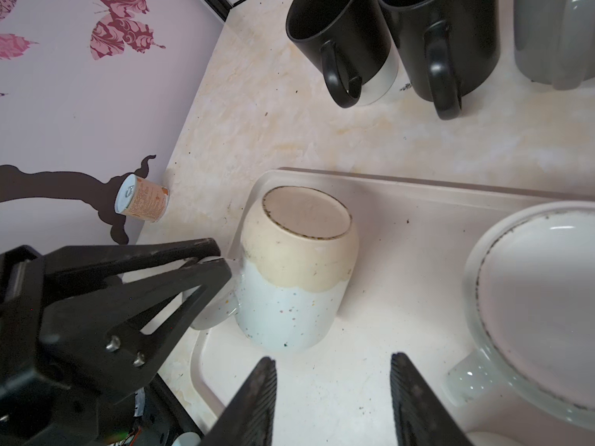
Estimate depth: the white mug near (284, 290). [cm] 16.5 cm
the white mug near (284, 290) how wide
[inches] 3.0 in
